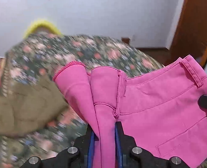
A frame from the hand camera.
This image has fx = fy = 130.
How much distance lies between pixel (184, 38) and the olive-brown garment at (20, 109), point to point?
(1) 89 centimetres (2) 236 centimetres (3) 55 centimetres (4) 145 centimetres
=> 2
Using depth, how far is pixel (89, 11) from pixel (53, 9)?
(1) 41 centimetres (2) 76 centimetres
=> 1
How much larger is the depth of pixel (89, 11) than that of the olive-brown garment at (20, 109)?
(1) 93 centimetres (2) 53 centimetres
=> 1
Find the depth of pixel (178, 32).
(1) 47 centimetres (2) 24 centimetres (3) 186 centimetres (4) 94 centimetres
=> 3
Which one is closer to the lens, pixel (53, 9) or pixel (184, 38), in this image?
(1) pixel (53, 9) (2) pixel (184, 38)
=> 1
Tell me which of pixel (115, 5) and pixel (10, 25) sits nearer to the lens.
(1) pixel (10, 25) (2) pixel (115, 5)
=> 1
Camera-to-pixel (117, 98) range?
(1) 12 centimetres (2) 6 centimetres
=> 1
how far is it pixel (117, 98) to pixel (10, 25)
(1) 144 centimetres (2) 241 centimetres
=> 1
